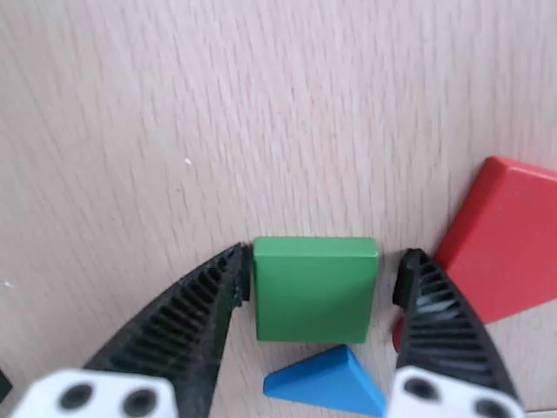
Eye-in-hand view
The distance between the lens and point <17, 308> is 5 inches.
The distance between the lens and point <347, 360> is 5 inches.
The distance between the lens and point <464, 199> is 4 inches.
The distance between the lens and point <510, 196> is 4 inches.
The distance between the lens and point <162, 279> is 5 inches.
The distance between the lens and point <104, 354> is 3 inches.
